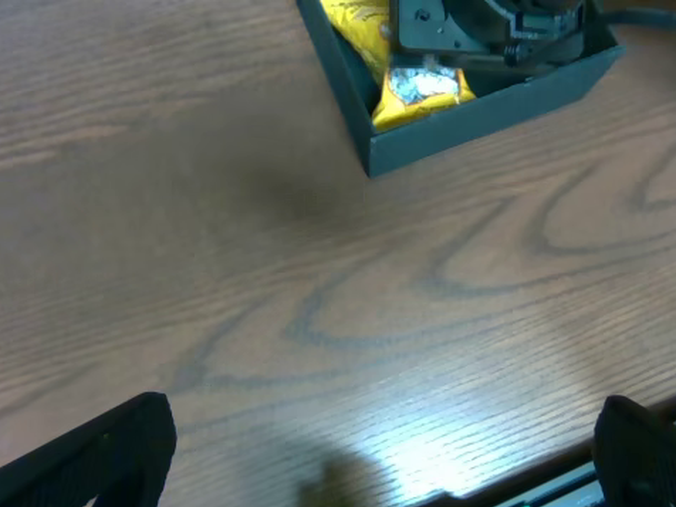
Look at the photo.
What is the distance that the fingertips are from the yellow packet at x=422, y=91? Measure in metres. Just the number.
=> 0.312
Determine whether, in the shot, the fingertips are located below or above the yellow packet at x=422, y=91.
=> below
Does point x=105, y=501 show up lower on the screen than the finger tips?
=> yes
